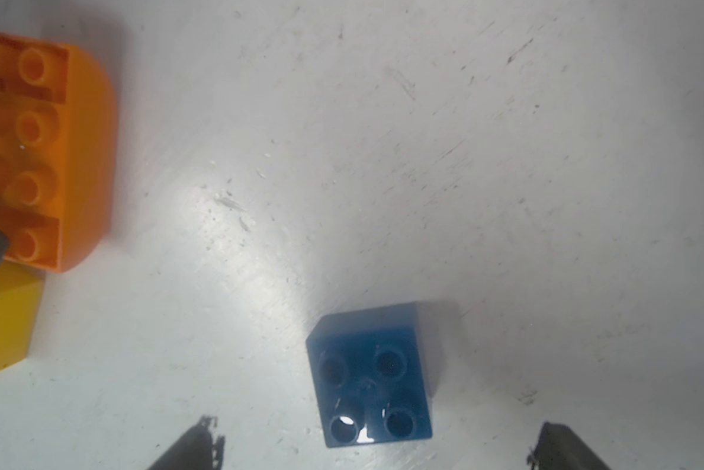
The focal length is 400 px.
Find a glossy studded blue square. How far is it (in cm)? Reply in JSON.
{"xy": [363, 347], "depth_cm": 10.9}
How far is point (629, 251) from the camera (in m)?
0.113
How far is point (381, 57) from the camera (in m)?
0.117
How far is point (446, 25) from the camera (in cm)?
11.3
